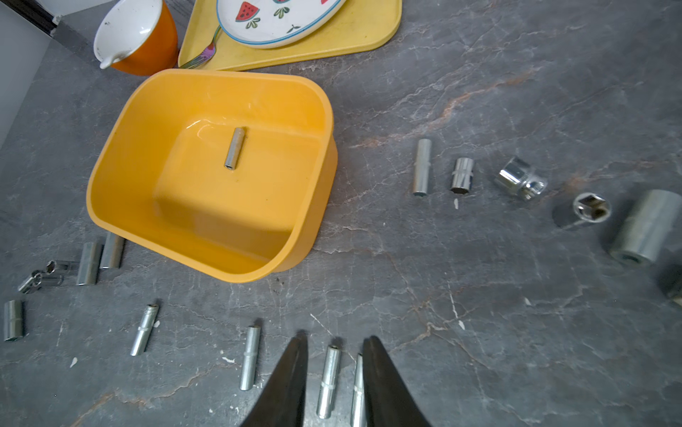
Operator: Swiping the long steel socket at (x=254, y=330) away from the gripper: left or right, from the camera's view?
Robot: Left
Operator: Would a small leftward shift of the gripper, as seen by the wrist camera, take it toward or away from the long steel socket?
Robot: Toward
